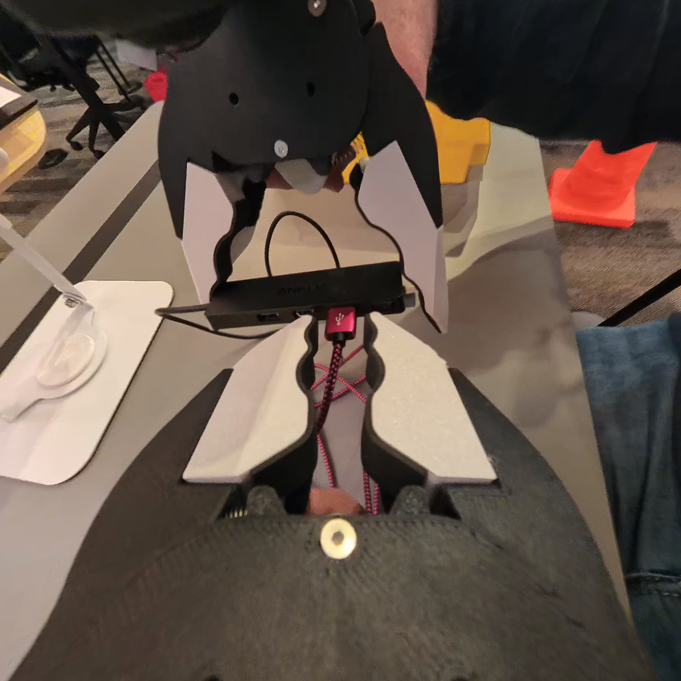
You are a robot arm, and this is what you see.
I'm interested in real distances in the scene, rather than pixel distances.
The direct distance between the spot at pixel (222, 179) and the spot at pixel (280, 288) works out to 57 mm.
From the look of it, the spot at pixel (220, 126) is 116 mm from the camera.
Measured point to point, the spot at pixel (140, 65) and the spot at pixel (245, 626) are 3937 mm apart.
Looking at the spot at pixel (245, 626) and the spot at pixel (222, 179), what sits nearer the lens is the spot at pixel (245, 626).
